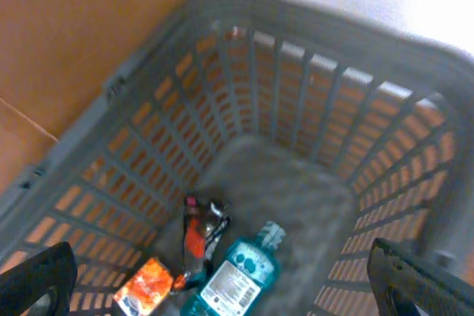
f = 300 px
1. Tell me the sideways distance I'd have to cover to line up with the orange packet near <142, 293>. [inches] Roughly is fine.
4 to the left
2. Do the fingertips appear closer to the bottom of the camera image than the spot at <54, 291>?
no
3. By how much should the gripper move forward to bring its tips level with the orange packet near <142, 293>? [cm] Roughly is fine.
21
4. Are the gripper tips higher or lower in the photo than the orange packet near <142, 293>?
higher
